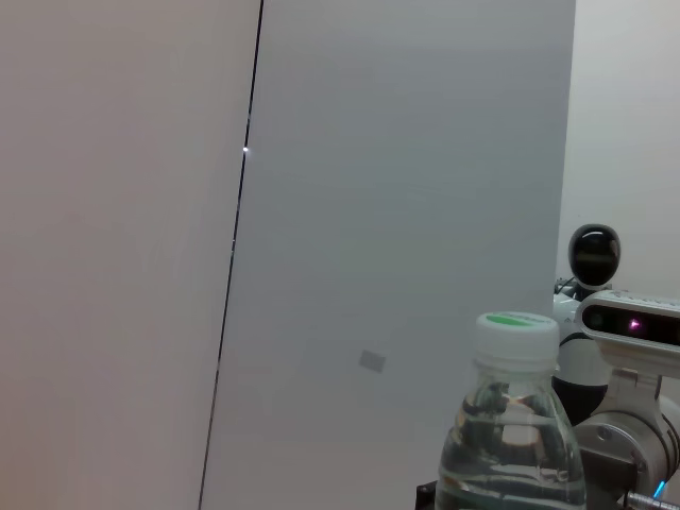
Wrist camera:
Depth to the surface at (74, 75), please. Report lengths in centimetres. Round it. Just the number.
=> 55
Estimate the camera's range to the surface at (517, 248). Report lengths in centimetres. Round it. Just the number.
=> 75
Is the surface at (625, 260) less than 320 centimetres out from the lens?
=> Yes
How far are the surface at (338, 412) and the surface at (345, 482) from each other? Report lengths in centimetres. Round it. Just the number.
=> 8
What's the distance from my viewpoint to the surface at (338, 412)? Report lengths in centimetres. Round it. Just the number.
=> 78
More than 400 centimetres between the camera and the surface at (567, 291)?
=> No
